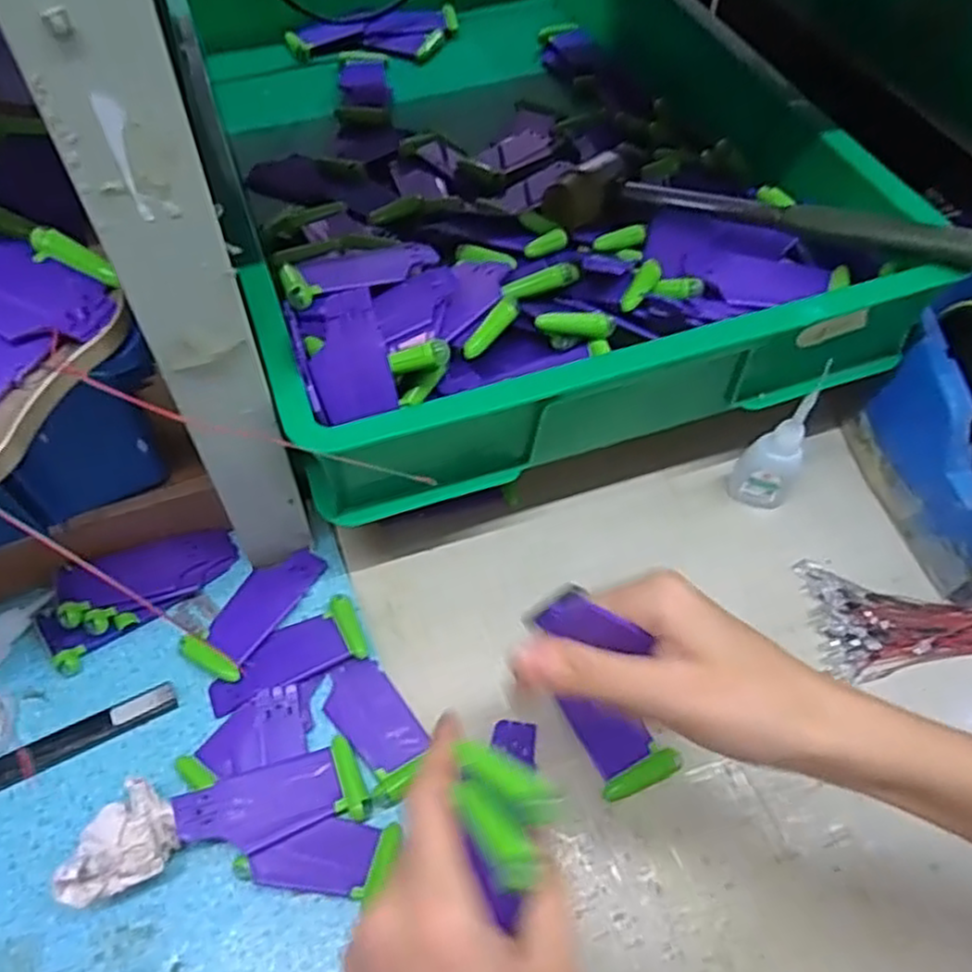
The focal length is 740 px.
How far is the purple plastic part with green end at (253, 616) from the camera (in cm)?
43.7
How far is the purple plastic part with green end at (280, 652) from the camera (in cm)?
41.9
